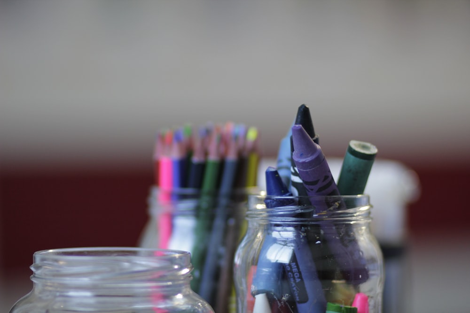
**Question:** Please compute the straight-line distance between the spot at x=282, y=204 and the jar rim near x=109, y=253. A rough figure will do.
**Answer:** 9 cm

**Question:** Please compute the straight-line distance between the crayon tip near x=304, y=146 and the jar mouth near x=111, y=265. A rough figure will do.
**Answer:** 10 cm

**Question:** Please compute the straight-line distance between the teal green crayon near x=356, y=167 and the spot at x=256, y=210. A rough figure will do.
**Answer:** 5 cm

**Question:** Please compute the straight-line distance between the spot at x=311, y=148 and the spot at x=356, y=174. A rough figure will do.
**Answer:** 4 cm

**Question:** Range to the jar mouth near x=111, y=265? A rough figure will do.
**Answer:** 39 cm

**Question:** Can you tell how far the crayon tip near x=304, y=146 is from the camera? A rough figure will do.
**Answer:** 40 cm

